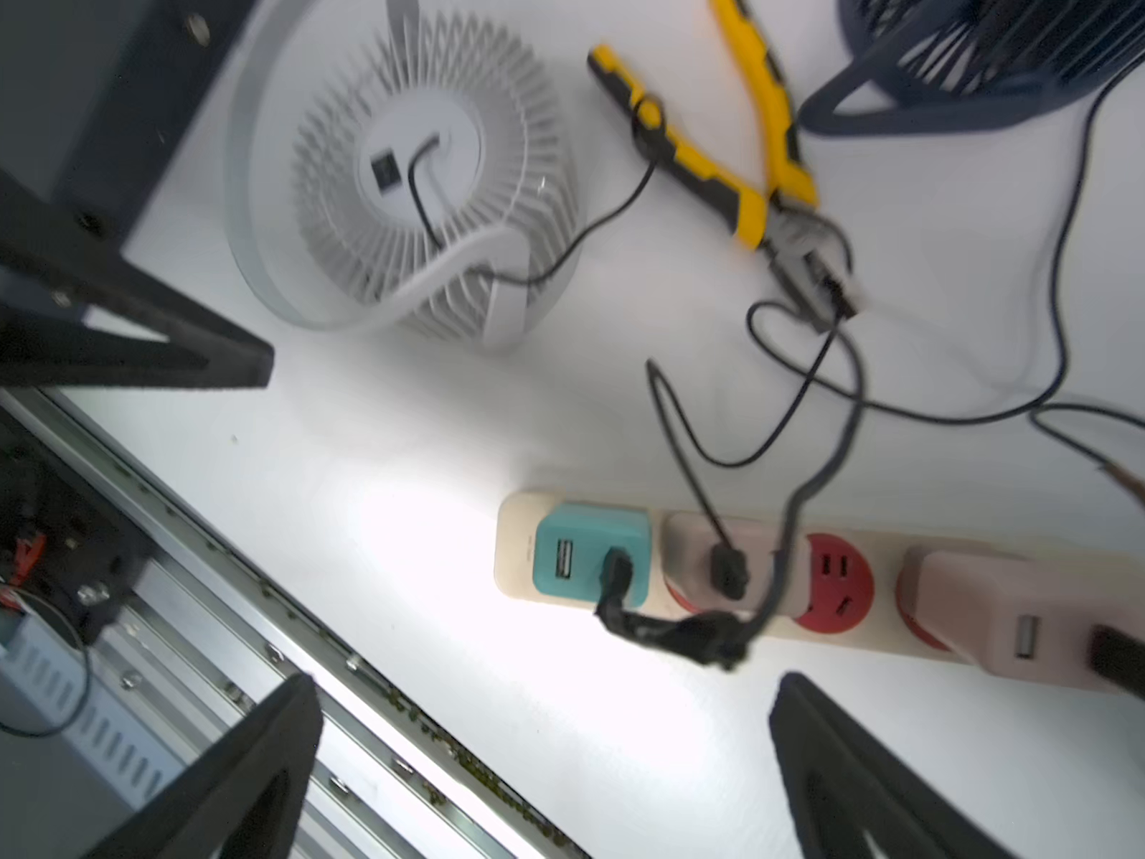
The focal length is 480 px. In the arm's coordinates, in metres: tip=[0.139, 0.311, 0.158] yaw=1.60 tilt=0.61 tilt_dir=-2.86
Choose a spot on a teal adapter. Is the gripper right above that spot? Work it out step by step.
Teal adapter: at (592, 556)
Spot straight below the gripper: (582, 606)
Gap right in the picture ≈ 0.003 m
Gap up in the picture ≈ 0.016 m
Picture right, in the arm's axes = (cos(yaw), sin(yaw)) = (cos(1.60), sin(1.60)) = (-0.029, 1.000)
Picture up, in the arm's axes = (-sin(yaw), cos(yaw)) = (-1.000, -0.029)
Move = gap right × picture right + gap up × picture up = 0.003 × (-0.029, 1.000) + 0.016 × (-1.000, -0.029) = (-0.016, 0.003) m
Goal = tip + move = (0.139, 0.311) + (-0.016, 0.003) = (0.123, 0.314) m
Length of the move = √((-0.016)² + 0.003²) = 0.016 m
Lined up (within 0.02 m)? 0.016 < 0.02, so yes
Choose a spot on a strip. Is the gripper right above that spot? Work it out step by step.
Strip: at (833, 586)
Spot straight below the gripper: (582, 606)
Gap right in the picture ≈ 0.096 m
Gap up in the picture ≈ 0.002 m
Picture right, in the arm's axes = (cos(yaw), sin(yaw)) = (cos(1.60), sin(1.60)) = (-0.029, 1.000)
Picture up, in the arm's axes = (-sin(yaw), cos(yaw)) = (-1.000, -0.029)
Move = gap right × picture right + gap up × picture up = 0.096 × (-0.029, 1.000) + 0.002 × (-1.000, -0.029) = (-0.005, 0.096) m
Goal = tip + move = (0.139, 0.311) + (-0.005, 0.096) = (0.134, 0.407) m
Length of the move = √((-0.005)² + 0.096²) = 0.096 m
Lined up (within 0.02 m)? 0.096 ≥ 0.02, so no
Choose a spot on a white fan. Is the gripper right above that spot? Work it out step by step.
White fan: at (402, 176)
Spot straight below the gripper: (582, 606)
Gap right in the picture ≈ -0.076 m
Gap up in the picture ≈ 0.159 m
Picture right, in the arm's axes = (cos(yaw), sin(yaw)) = (cos(1.60), sin(1.60)) = (-0.029, 1.000)
Picture up, in the arm's axes = (-sin(yaw), cos(yaw)) = (-1.000, -0.029)
Move = gap right × picture right + gap up × picture up = -0.076 × (-0.029, 1.000) + 0.159 × (-1.000, -0.029) = (-0.157, -0.081) m
Goal = tip + move = (0.139, 0.311) + (-0.157, -0.081) = (-0.018, 0.230) m
Length of the move = √((-0.157)² + (-0.081)²) = 0.177 m
Lined up (within 0.02 m)? 0.177 ≥ 0.02, so no
